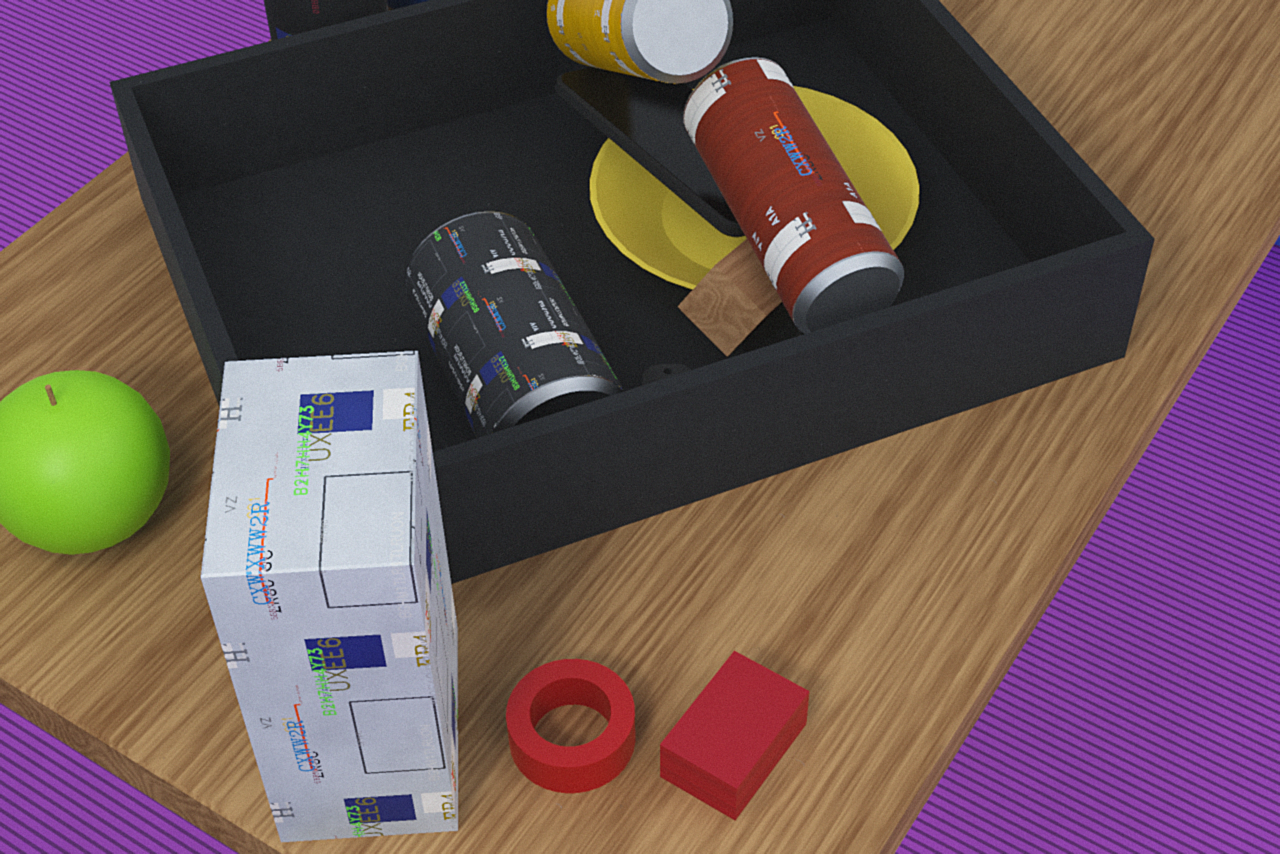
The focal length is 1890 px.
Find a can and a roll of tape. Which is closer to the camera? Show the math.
Can: at (791, 195), depth ≈ 82.6 cm
Roll of tape: at (575, 760), depth ≈ 72.5 cm
Depths: 72.5 < 82.6
Closer to the camera: roll of tape
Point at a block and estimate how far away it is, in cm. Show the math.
Position in the image: (734, 734)
Endpoints: (689, 793), (777, 674)
Size in the image = √((777 - 689)² + (793 - 674)²) = 148 px
True size ≈ 5.8 cm
Depth = focal length × true size / size in the image = 1890 × 5.8 / 148 = 74.1 cm
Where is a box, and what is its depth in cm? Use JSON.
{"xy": [336, 593], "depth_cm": 61.1}
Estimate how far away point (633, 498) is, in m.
0.815
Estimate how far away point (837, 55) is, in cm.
104.5
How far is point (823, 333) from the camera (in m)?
0.798
